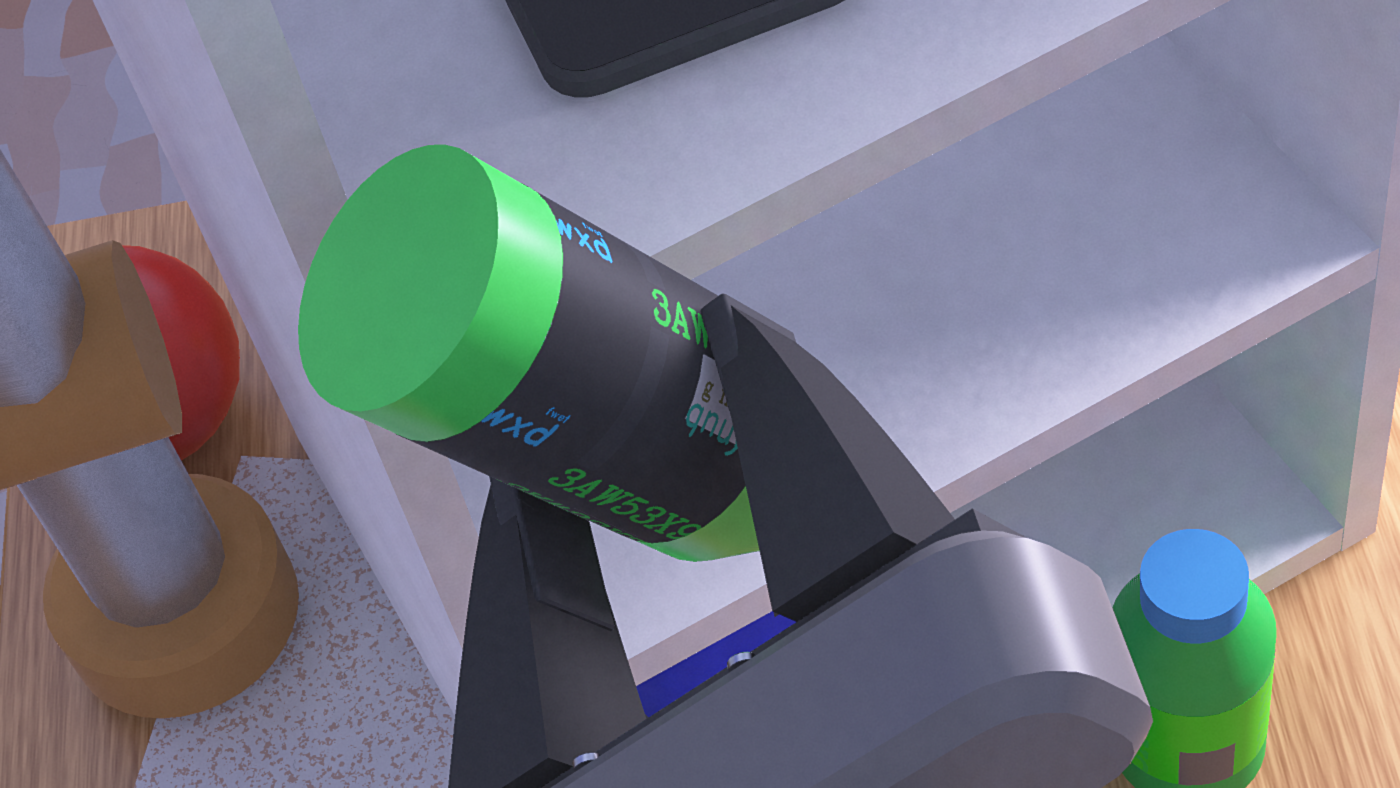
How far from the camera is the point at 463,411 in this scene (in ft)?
1.30

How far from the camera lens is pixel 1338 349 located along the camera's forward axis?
726mm

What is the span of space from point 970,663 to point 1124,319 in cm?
33.4

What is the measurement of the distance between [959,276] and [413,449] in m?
0.21

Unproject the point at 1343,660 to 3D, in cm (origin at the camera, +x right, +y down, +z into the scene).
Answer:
(20.3, 8.4, 77.4)

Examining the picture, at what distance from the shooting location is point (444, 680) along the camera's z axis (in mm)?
751

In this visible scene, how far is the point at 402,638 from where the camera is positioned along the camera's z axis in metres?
0.83

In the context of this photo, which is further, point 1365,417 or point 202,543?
point 202,543

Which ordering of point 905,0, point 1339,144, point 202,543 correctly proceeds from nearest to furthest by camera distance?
point 905,0 < point 1339,144 < point 202,543

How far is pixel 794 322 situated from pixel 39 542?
0.33m

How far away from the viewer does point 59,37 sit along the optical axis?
2.35 m

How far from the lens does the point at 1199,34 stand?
710 millimetres

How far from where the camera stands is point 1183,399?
0.82 metres

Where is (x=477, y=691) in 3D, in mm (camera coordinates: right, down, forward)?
(-39, 52, 426)

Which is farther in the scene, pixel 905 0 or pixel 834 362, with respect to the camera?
pixel 834 362

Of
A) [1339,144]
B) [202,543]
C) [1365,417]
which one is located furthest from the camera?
[202,543]

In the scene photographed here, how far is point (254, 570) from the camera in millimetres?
808

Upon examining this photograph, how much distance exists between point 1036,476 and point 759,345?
412 mm

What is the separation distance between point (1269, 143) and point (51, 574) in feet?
1.37

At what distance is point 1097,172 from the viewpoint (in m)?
0.70

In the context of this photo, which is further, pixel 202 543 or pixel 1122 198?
pixel 202 543

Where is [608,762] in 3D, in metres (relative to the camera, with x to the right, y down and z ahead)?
(-0.015, 0.059, 0.390)

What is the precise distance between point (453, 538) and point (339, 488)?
22.5 cm
